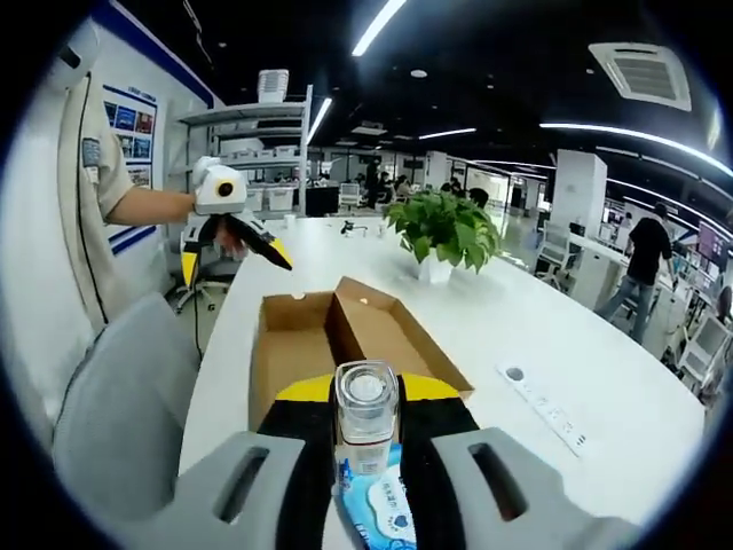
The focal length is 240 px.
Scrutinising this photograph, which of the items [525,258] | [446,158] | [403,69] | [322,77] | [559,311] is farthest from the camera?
[446,158]

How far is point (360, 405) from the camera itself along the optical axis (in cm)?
9.0

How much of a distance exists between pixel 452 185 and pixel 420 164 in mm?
969

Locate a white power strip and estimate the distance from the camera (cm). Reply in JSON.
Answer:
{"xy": [538, 409], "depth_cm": 29.5}

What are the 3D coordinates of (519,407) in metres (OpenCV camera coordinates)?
(0.266, 0.239, 0.311)

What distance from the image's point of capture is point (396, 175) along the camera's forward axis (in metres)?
5.86

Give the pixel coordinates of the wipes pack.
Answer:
[380, 512]

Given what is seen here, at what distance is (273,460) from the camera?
0.04 m

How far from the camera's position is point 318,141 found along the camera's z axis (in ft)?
18.56

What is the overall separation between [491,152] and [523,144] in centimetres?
91.2

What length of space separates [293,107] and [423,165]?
4477 millimetres

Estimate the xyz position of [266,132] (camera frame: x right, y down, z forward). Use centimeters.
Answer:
(-156.0, -213.1, 303.9)

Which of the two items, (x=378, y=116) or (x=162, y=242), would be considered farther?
(x=378, y=116)

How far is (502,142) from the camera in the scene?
467.0 centimetres

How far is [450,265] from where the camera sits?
77.3 cm

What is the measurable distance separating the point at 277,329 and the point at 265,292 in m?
0.21

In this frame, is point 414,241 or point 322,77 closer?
point 414,241

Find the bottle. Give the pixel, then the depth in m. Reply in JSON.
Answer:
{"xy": [367, 418], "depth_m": 0.091}

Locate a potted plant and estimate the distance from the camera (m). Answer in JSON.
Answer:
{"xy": [447, 229], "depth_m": 0.662}

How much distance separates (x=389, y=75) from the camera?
248.9 centimetres

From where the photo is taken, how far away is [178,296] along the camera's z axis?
1.88m
